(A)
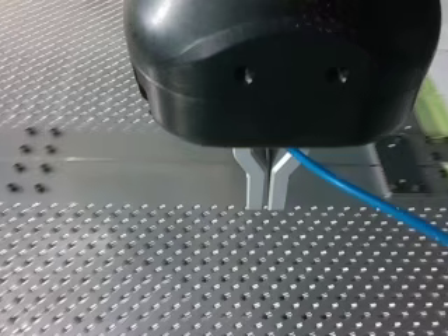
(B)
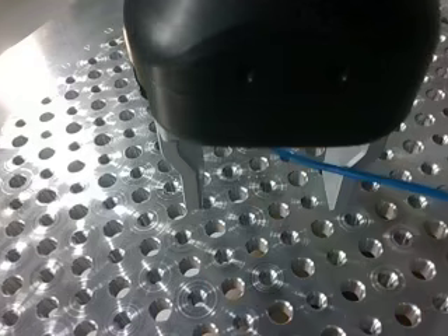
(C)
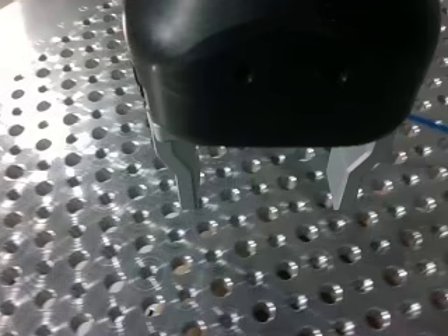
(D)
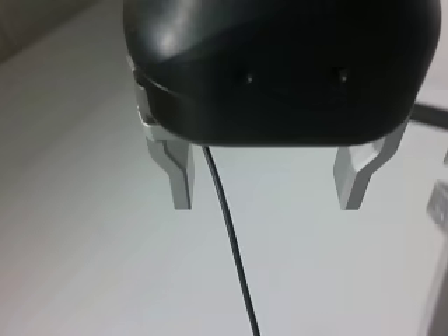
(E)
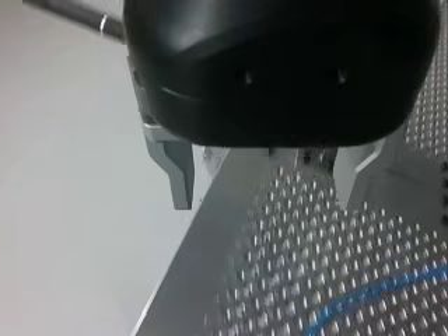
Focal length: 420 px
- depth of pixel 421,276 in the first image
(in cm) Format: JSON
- {"answer_cm": 45.4}
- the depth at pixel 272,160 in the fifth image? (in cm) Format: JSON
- {"answer_cm": 48.6}
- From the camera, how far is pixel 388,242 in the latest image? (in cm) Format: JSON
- {"answer_cm": 43.9}
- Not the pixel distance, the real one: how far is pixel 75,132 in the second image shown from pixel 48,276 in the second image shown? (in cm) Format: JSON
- {"answer_cm": 8.3}
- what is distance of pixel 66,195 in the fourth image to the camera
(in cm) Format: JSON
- {"answer_cm": 58.1}
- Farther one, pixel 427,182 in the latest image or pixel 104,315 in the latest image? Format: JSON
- {"answer": "pixel 427,182 in the latest image"}
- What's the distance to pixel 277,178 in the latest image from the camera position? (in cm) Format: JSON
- {"answer_cm": 46.9}
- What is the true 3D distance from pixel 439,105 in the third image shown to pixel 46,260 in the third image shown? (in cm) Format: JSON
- {"answer_cm": 21.2}
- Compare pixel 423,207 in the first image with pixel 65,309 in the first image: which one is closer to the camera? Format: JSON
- {"answer": "pixel 65,309 in the first image"}
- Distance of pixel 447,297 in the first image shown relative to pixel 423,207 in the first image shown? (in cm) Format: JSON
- {"answer_cm": 11.4}
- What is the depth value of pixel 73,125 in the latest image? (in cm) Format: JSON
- {"answer_cm": 48.4}
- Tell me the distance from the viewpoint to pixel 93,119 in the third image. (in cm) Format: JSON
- {"answer_cm": 23.5}
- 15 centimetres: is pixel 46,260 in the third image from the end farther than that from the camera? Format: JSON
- {"answer": true}
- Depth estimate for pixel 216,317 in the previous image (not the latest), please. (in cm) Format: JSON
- {"answer_cm": 42.2}
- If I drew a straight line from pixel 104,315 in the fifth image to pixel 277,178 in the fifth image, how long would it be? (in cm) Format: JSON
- {"answer_cm": 22.7}
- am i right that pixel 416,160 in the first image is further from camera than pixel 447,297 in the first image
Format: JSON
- {"answer": true}
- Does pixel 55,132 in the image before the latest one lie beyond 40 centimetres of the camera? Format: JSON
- {"answer": true}
